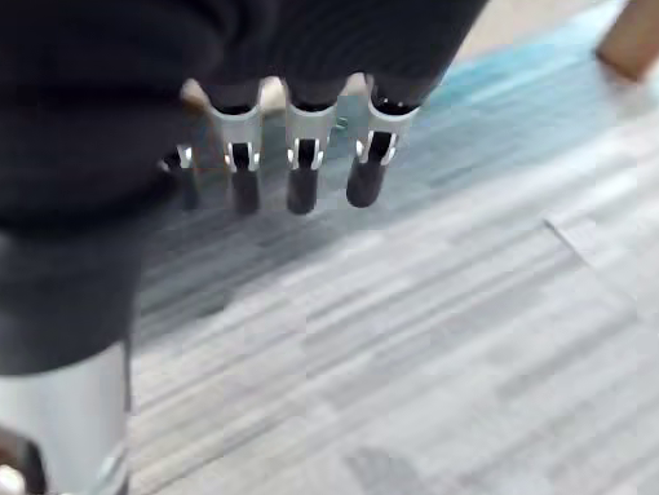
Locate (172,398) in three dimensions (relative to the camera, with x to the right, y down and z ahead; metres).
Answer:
(-0.226, 0.218, 0.548)

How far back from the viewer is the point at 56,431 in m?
0.062

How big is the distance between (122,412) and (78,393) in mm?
14

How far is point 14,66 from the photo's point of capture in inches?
1.80

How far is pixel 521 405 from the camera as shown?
1.849 feet

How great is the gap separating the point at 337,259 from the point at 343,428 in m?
0.264

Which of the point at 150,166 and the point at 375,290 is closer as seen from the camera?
the point at 150,166

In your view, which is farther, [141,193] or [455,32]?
[455,32]

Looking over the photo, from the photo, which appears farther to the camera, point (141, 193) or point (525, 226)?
point (525, 226)

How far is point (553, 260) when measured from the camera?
69.8 centimetres

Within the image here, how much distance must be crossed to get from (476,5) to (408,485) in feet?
1.815

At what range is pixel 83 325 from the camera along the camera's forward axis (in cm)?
6.0

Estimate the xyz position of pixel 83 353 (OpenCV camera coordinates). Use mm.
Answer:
(-40, 17, 61)

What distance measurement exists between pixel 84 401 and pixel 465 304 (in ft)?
2.073

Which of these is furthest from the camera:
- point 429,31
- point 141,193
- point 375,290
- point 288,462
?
point 375,290

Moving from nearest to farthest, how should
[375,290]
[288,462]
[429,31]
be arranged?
[429,31], [288,462], [375,290]

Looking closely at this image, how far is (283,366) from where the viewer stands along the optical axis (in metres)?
0.574

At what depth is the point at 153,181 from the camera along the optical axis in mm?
63

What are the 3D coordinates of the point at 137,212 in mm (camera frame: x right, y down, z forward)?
(-29, -5, 60)

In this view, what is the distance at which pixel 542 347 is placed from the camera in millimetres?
612

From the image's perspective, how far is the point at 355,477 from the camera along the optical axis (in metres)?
0.506

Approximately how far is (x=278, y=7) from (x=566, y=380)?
0.662 metres

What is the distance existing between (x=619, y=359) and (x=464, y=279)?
0.785 ft
